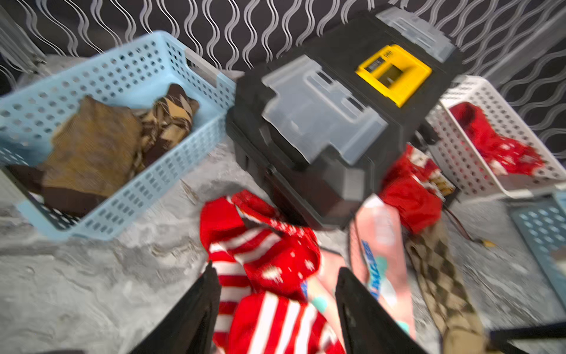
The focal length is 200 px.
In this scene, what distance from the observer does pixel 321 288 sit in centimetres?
26.2

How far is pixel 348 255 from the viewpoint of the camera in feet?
1.094

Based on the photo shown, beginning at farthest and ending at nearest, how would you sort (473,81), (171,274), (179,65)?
1. (473,81)
2. (179,65)
3. (171,274)

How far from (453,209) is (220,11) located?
24.27 inches

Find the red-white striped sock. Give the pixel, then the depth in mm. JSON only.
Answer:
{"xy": [276, 321], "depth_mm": 217}

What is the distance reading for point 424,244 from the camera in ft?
1.131

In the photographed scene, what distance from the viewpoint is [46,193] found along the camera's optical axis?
0.221 m

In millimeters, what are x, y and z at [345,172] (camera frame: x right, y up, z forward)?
(64, -4, 190)

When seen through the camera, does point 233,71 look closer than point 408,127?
No

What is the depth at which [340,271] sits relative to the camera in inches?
3.58

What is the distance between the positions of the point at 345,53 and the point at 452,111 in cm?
35.1

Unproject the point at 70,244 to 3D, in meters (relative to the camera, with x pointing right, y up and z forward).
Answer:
(-0.284, -0.098, 0.269)

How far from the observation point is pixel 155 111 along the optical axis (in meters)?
0.323

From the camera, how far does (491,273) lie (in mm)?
364

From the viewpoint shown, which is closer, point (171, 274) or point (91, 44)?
point (171, 274)

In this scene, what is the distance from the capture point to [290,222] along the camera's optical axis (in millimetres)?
326

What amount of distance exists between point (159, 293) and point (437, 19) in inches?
29.75

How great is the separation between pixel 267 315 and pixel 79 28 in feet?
1.948

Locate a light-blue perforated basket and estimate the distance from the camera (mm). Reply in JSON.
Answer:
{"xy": [122, 70], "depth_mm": 350}
